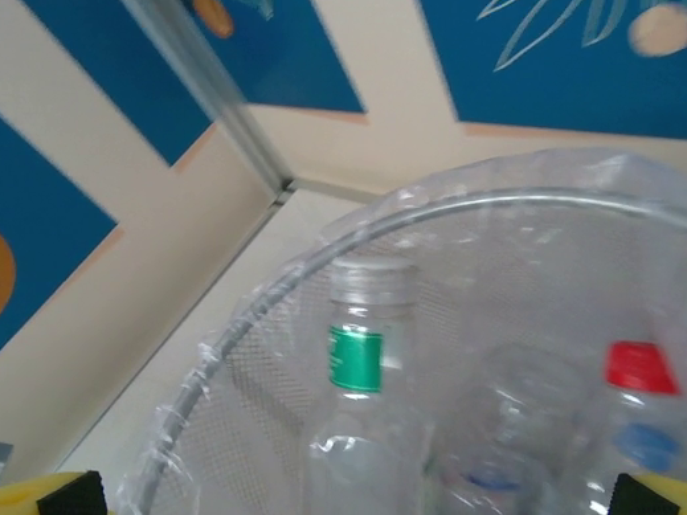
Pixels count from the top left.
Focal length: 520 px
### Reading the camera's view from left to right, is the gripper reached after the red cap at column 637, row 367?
no

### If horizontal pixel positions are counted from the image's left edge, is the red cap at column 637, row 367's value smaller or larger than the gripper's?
larger

